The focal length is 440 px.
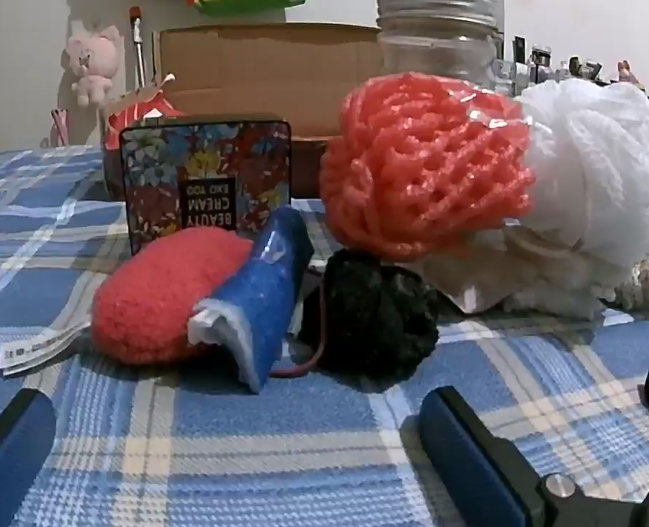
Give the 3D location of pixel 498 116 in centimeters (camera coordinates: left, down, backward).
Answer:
(-6.0, -4.9, -13.6)

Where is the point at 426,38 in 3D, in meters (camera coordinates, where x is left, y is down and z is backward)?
(-0.047, -0.094, -0.167)

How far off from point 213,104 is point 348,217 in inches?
16.42

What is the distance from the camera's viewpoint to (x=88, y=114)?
48.52 inches

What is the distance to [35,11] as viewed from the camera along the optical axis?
1.049 metres

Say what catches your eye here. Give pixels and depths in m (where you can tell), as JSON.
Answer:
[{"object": "black scrubber", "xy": [376, 314], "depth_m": 0.123}, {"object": "blue plaid cloth", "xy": [235, 487], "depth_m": 0.090}, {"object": "floral tin", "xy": [207, 185], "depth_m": 0.169}, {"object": "blue sponge", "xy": [268, 304], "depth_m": 0.120}, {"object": "paper label", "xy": [34, 350], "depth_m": 0.115}, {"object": "orange foam net", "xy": [426, 170]}]

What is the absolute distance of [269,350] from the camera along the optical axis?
120mm

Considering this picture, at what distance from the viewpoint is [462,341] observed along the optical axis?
15.2 cm

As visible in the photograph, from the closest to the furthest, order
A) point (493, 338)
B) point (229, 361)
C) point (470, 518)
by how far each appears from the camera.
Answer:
point (470, 518), point (229, 361), point (493, 338)

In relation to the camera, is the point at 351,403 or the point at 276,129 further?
the point at 276,129

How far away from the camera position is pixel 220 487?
89 mm

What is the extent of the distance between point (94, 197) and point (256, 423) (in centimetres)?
22.7

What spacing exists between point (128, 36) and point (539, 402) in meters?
1.435

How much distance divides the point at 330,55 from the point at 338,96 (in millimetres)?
51

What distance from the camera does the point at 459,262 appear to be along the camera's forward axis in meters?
0.179

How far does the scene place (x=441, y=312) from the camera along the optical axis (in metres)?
0.169

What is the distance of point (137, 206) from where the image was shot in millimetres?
165

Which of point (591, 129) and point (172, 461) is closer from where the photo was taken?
point (172, 461)
